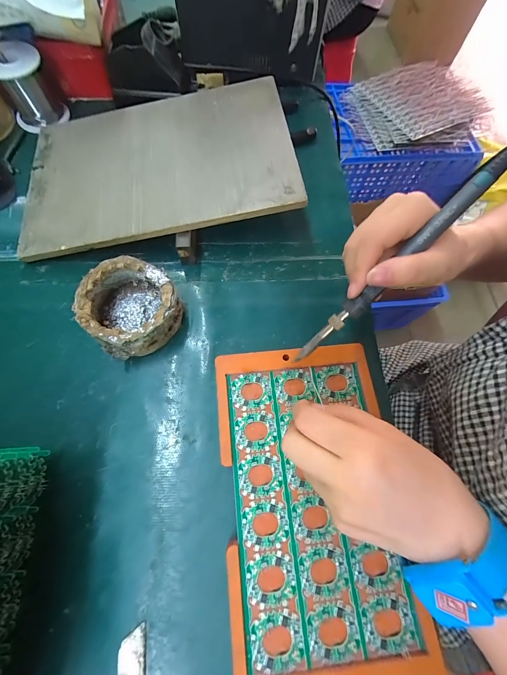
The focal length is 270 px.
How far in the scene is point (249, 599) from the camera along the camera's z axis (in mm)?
194

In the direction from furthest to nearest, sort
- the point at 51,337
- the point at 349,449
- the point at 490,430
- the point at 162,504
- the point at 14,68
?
1. the point at 14,68
2. the point at 51,337
3. the point at 162,504
4. the point at 490,430
5. the point at 349,449

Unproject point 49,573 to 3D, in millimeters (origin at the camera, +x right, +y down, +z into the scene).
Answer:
(-151, 176, 201)

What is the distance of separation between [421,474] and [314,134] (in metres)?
0.41

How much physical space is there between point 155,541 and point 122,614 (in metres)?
0.05

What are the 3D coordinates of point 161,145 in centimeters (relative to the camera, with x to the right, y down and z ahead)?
(-10.4, -21.6, 30.5)

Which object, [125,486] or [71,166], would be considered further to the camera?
[71,166]

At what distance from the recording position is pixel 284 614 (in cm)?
19.2

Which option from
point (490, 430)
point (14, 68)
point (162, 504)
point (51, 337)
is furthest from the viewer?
point (14, 68)

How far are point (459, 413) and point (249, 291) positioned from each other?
0.21m

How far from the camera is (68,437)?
23.6 centimetres

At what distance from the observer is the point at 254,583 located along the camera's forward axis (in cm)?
19.7

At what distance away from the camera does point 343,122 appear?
87.3 cm

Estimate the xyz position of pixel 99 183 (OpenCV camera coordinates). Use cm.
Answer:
(-17.1, -17.1, 30.2)

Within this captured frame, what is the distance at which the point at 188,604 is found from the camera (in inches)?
7.92

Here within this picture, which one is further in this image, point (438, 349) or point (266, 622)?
point (438, 349)

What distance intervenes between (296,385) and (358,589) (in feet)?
0.51

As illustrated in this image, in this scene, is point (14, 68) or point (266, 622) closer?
point (266, 622)

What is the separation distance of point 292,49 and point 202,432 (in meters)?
0.50

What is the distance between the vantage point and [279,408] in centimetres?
24.2

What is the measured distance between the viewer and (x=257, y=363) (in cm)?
25.0

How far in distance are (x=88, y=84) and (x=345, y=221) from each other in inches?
15.12

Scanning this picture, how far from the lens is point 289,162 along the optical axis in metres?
0.28
